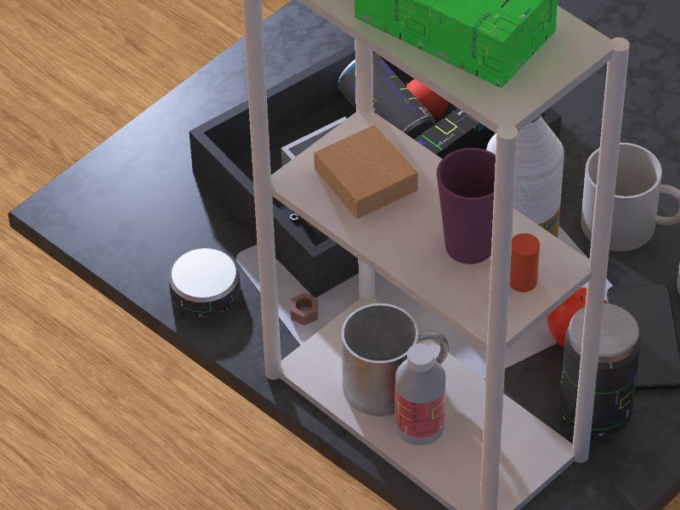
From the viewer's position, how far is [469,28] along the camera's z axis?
7.451ft

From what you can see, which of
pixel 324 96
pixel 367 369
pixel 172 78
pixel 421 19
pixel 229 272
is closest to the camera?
pixel 421 19

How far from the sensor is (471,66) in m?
2.31

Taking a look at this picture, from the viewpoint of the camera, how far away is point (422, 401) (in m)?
2.76

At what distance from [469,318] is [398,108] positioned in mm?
599

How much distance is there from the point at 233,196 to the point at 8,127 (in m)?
1.30

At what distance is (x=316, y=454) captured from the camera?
3795mm

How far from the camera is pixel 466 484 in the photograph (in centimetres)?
278.7

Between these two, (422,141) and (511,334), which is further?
(422,141)

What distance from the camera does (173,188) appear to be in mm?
3108

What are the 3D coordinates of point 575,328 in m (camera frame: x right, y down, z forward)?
(0.262, 0.082, 2.759)

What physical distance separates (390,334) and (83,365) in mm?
1147

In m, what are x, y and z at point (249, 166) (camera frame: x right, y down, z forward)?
(-0.114, -0.112, 3.126)

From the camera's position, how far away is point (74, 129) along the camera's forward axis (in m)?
4.26

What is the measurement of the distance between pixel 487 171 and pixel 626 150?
51.4 cm

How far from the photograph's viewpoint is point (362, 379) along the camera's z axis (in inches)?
110.59

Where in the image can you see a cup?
(467, 203)

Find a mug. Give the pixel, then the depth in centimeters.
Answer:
(379, 354), 290.2 centimeters

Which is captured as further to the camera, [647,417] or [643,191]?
[643,191]
